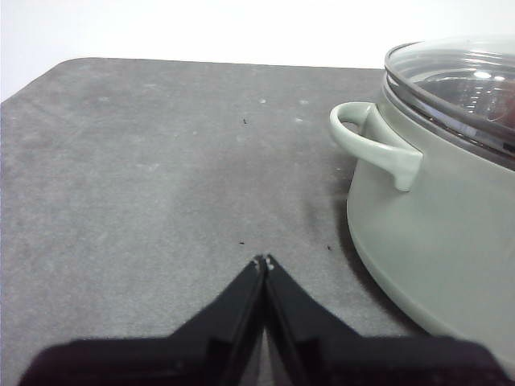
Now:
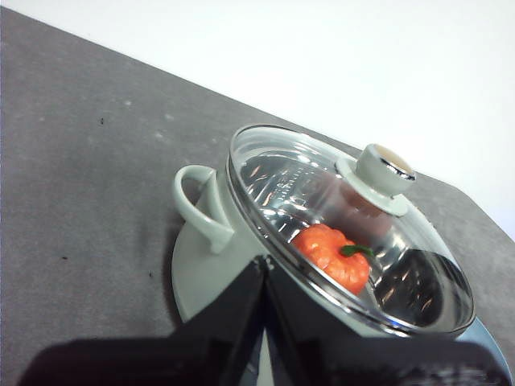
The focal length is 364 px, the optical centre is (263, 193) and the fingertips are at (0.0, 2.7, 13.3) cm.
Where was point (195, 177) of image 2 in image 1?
[353, 117]
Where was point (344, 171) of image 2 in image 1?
out of view
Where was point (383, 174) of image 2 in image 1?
out of view
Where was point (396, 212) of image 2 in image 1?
out of view
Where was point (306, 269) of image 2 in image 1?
out of view
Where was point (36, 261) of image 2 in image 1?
[217, 250]
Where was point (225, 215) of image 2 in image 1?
[404, 140]
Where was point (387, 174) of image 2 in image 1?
out of view
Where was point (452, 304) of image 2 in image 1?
out of view
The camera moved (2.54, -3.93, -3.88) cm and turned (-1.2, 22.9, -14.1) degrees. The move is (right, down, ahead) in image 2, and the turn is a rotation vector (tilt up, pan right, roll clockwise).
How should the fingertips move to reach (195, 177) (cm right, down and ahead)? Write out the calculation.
In image 1: (353, 117)
Lens distortion: small
With the camera's turn undone = (353, 117) rotated by (1.2, -22.9, 14.1) degrees = (223, 117)
Parallax in y = 117 − 177 = -60 px
Pixels from centre = 117 − 193 = -76 px
Depth = (focal length × move down − pixels from centre × move ahead) / parallax = (364 × (-3.93) − (-76) × (-3.88)) / (-60) = (-1430.52 − 294.88) / (-60) = -1725.4 / (-60) = 28.8 cm
Right of the camera = (x − centre x) × depth / focal length = (195 − 263) × 28.8 / 364 = -5.4 cm
Down from the camera = (y − centre y) × depth / focal length = (177 − 193) × 28.8 / 364 = -1.3 cm
From the fingertips = (right, down, depth) − fingertips = (-5.4, -1.3, 28.8) − (0.0, 2.7, 13.3) = (-5.4, -4.0, 15.5) cm
Would the fingertips close on that exact spot? no
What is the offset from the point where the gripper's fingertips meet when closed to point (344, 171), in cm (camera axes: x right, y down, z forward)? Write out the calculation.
In image 1: out of view, so can't triangulate
Estimated depth ≈ 29.5 cm
Right of the camera = (x − centre x) × depth / focal length = (344 − 263) × 29.5 / 364 = 6.6 cm
Down from the camera = (y − centre y) × depth / focal length = (171 − 193) × 29.5 / 364 = -1.8 cm
From the fingertips = (right, down, depth) − fingertips = (6.6, -1.8, 29.5) − (0.0, 2.7, 13.3) = (6.6, -4.5, 16.2) cm
Would the fingertips close on that exact spot? no
